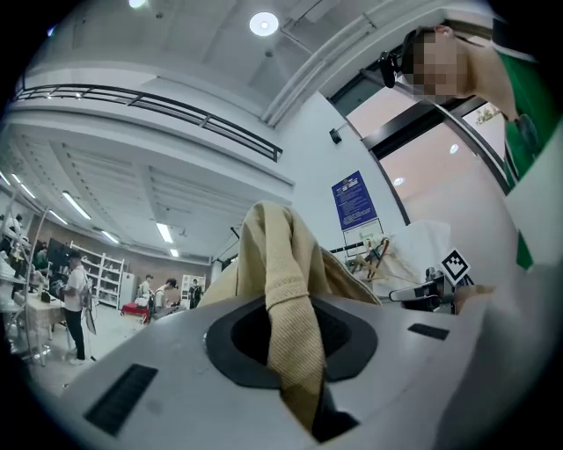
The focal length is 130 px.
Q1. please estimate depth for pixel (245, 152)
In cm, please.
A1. 139 cm

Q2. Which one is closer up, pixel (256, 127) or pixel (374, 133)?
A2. pixel (374, 133)

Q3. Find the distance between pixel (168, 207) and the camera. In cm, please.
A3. 205 cm

